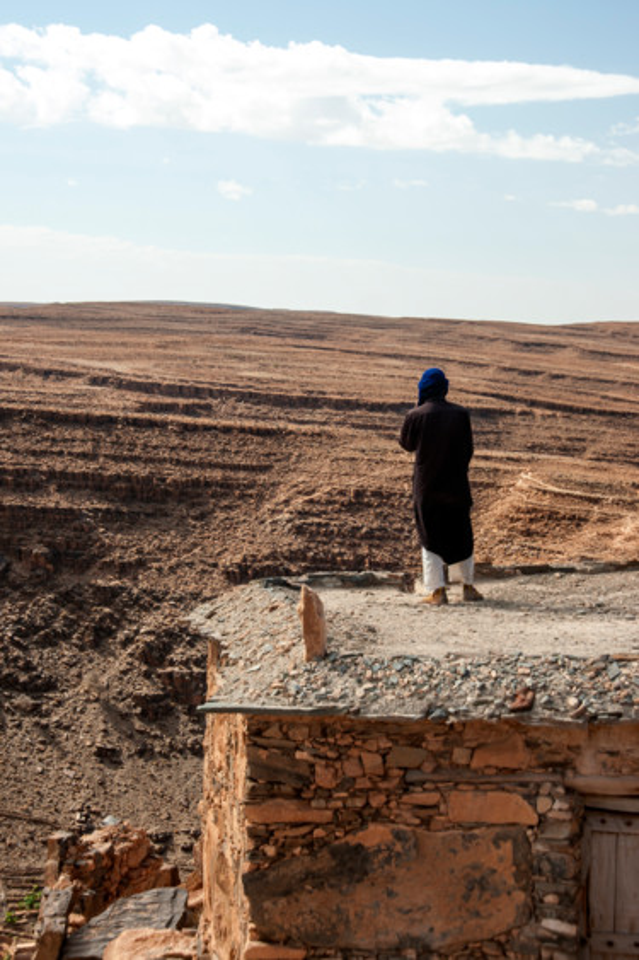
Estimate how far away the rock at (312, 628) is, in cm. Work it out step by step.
Edges: (305, 584), (316, 661)
Physical size ~ 36.1 cm
Apparent size = sqrt((316 - 305)**2 + (661 - 584)**2) = 78 px
Focal length ~ 1170 px
Distance = focal length * physical size / apparent size = 1170 * 36.1 / 78 = 541.5 cm
